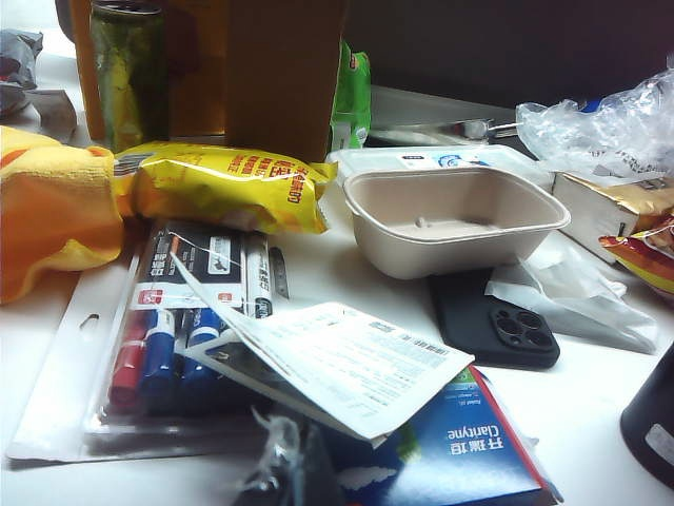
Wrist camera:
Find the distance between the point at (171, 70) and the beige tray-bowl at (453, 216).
That's roughly 34.5 centimeters.
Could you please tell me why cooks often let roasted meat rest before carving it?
Resting helps the meat hold on to its juices, so less runs out when it is cut.
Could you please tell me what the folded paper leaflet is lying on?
It is lying partly on the marker pack and partly on the blue Clarityne box.
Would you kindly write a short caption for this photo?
A messy white table scattered with snacks, markers, packaging and a phone.
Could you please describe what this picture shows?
A cluttered white tabletop holds a pack of markers, a yellow snack bag, an empty beige container, a black phone, a folded paper leaflet, a blue medicine box, an orange cloth and some crumpled clear plastic.
